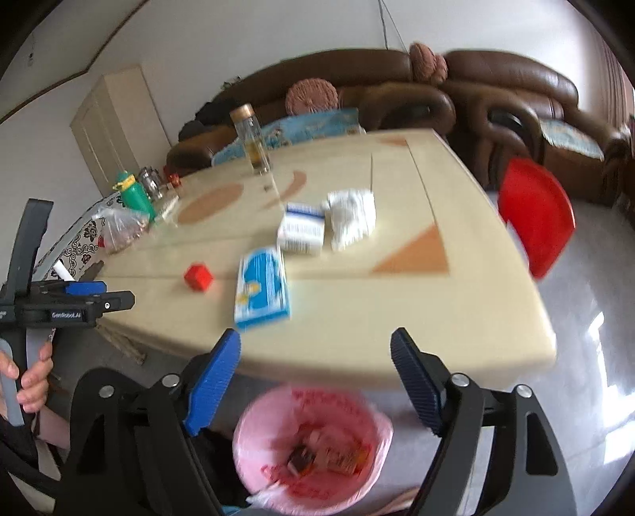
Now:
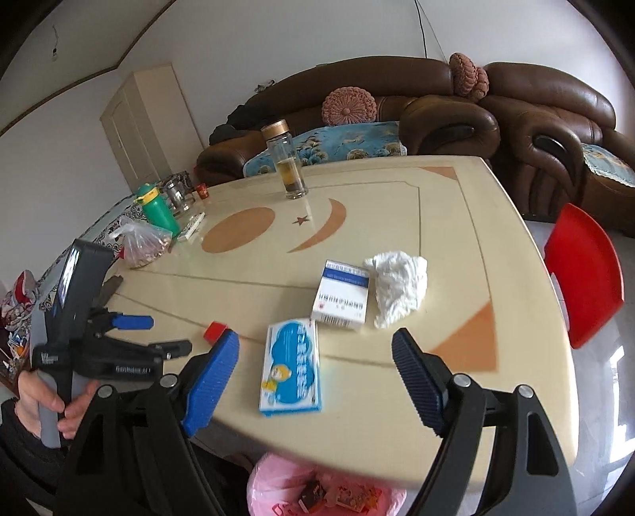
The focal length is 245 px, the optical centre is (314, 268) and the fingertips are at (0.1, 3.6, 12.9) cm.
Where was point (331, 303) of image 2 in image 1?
[293, 231]
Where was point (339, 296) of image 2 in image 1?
[300, 226]
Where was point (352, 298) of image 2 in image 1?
[310, 227]
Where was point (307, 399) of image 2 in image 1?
[276, 303]
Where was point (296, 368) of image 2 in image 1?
[265, 282]
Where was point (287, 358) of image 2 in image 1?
[257, 275]
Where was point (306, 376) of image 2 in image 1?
[274, 286]
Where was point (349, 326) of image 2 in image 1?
[310, 249]
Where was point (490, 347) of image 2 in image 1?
[439, 257]
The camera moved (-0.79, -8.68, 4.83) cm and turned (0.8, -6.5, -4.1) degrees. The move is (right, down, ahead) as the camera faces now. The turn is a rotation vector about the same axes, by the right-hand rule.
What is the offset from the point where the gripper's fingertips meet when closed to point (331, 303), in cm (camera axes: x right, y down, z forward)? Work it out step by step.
Same point in image 1: (293, 231)
Lens distortion: small
Corrected for the turn = (293, 231) rotated by (-0.8, 6.5, 4.1) degrees = (323, 234)
Disparity in y = 234 - 303 = -69 px
Pixels from centre = 234 - 268 = -34 px
Depth = (focal length * move down - pixels from centre * move ahead) / disparity = (245 * (-8.68) - (-34) * 4.83) / (-69) = (-2126.6 - (-164.22)) / (-69) = -1962.38 / (-69) = 28.4 cm
Right of the camera = (x - centre x) * depth / focal length = (331 - 314) * 28.4 / 245 = 2.0 cm
Down from the camera = (y - centre y) * depth / focal length = (303 - 268) * 28.4 / 245 = 4.1 cm
Offset = (right, down, depth) - fingertips = (2.0, 4.1, 28.4) - (0.1, 3.6, 12.9) = (1.9, 0.5, 15.5) cm
Between the fingers? no
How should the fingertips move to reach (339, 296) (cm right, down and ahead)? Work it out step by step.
Same point in image 1: (300, 226)
Lens distortion: small
Corrected for the turn = (300, 226) rotated by (-0.8, 6.5, 4.1) degrees = (331, 230)
Disparity in y = 230 - 296 = -66 px
Pixels from centre = 230 - 268 = -38 px
Depth = (focal length * move down - pixels from centre * move ahead) / disparity = (245 * (-8.68) - (-38) * 4.83) / (-66) = (-2126.6 - (-183.54)) / (-66) = -1943.06 / (-66) = 29.4 cm
Right of the camera = (x - centre x) * depth / focal length = (339 - 314) * 29.4 / 245 = 3.0 cm
Down from the camera = (y - centre y) * depth / focal length = (296 - 268) * 29.4 / 245 = 3.4 cm
Offset = (right, down, depth) - fingertips = (3.0, 3.4, 29.4) - (0.1, 3.6, 12.9) = (2.9, -0.2, 16.5) cm
Between the fingers? no
